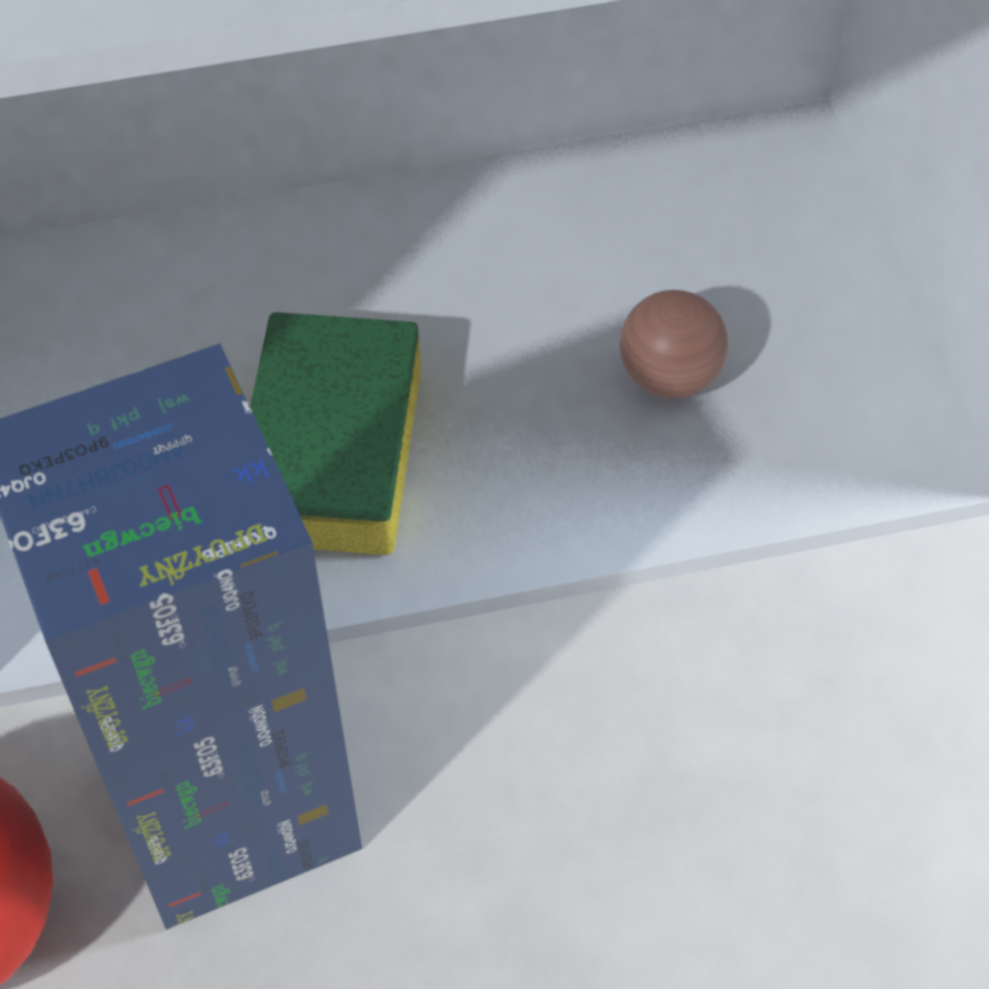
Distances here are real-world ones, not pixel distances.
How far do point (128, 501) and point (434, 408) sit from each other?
268 millimetres

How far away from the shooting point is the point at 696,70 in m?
0.813

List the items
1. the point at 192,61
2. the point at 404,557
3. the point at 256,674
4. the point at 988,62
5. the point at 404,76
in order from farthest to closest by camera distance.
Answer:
the point at 404,76 > the point at 404,557 > the point at 988,62 > the point at 256,674 > the point at 192,61

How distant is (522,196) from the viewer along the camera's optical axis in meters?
0.815

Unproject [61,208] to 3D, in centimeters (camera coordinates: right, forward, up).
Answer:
(-18.3, 79.7, 12.1)

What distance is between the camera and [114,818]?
2.185 feet

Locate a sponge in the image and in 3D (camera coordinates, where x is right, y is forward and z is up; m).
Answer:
(340, 422), at (-0.058, 0.711, 0.027)

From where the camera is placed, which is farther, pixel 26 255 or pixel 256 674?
pixel 26 255

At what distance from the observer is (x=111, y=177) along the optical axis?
2.589 feet

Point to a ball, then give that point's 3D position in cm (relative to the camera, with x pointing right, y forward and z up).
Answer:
(674, 343), at (6.9, 72.1, 5.8)

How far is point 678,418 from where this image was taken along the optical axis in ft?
2.456

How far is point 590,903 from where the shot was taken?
0.647 meters

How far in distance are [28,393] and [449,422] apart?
171 mm

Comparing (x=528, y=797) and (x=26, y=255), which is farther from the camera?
(x=26, y=255)

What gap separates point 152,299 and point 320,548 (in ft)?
0.481

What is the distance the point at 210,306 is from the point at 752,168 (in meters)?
0.243

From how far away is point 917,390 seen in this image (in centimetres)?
75.6

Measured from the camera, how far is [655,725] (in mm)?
685

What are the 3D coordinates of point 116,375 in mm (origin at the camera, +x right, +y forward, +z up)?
(-153, 762, 48)
